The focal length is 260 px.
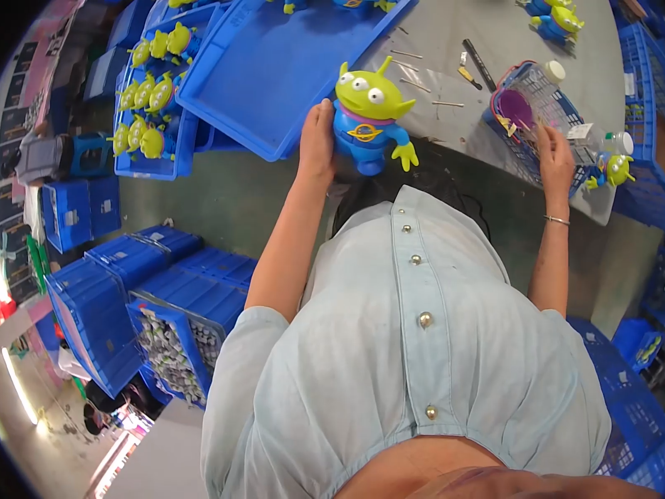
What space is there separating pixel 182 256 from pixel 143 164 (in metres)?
0.769

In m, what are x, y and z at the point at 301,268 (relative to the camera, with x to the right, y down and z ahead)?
(-0.043, 0.026, 0.352)

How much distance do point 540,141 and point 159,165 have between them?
0.941 meters

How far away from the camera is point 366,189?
40.4 centimetres

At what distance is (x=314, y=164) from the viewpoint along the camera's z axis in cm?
33.5

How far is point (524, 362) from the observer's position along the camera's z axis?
125 mm

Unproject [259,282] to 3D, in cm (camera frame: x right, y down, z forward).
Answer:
(-10.1, 4.5, 34.2)

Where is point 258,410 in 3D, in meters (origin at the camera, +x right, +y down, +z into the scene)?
(-0.057, 0.117, 0.155)

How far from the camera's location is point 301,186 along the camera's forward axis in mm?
341

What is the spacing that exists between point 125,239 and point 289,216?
151.8 cm

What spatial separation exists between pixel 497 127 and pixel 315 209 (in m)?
0.448

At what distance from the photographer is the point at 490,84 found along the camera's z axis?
0.407 meters

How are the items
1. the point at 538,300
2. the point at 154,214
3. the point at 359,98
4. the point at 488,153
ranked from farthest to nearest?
the point at 154,214 → the point at 488,153 → the point at 538,300 → the point at 359,98

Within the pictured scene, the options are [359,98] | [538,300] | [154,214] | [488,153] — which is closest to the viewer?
[359,98]

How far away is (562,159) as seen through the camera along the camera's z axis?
0.855ft

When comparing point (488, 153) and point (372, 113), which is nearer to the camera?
point (372, 113)

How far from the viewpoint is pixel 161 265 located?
1.185 m

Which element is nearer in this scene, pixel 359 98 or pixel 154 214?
pixel 359 98

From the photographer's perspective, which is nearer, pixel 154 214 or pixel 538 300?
pixel 538 300

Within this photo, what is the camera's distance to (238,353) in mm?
243

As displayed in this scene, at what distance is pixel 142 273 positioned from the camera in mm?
1059

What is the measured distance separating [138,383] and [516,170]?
113.32 inches

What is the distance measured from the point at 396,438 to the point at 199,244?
1601 mm
